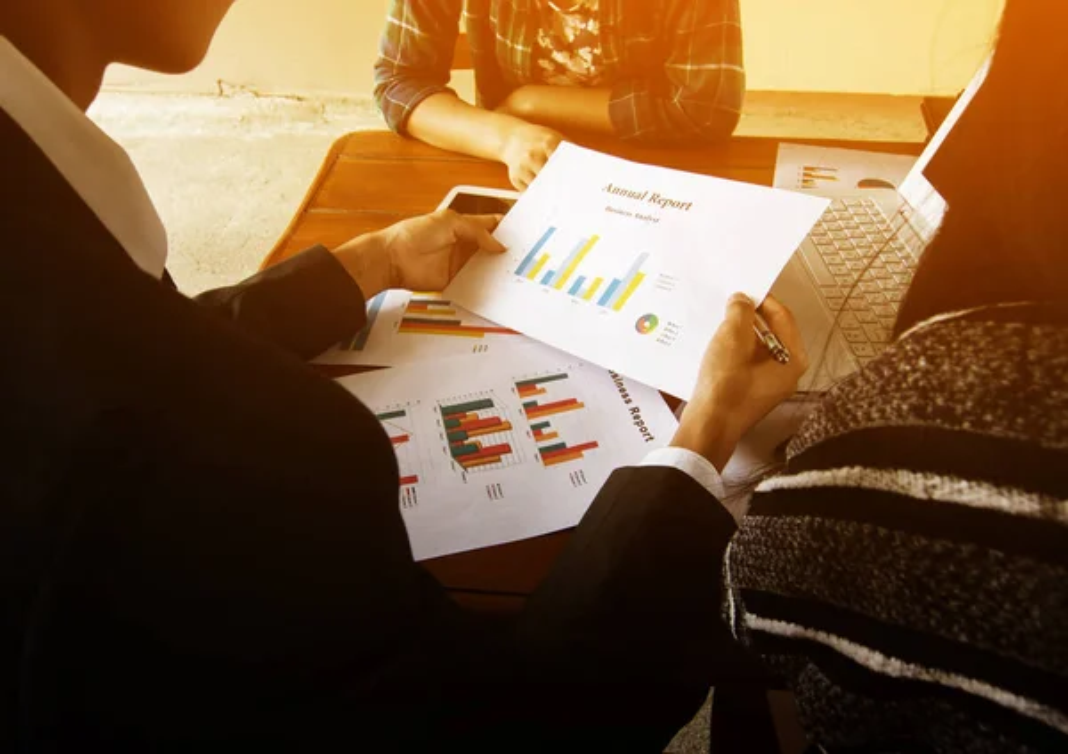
How long is the laptop physically? Reply in plain English. -> In real life, the laptop is about 400 mm long.
What is the distance between the camera and the laptop? Reply in plain English. -> The distance from the camera to the laptop is 991 mm.
